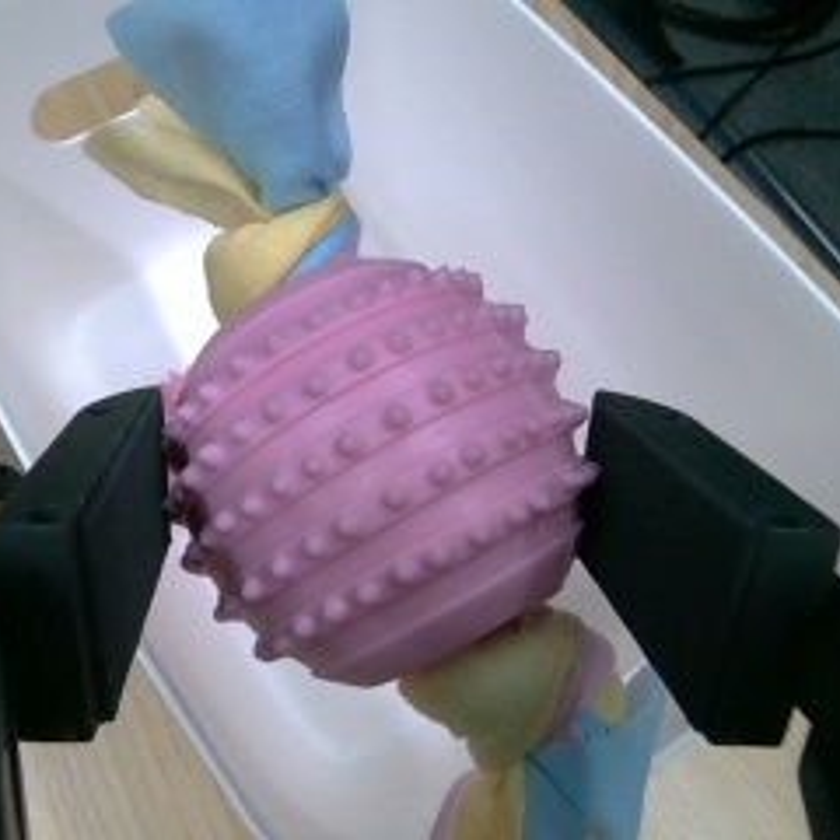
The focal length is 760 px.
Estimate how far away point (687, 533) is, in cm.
7.7
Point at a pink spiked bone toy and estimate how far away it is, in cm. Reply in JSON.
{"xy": [383, 474], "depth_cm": 8.3}
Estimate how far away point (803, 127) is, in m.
1.27
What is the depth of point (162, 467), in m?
0.10
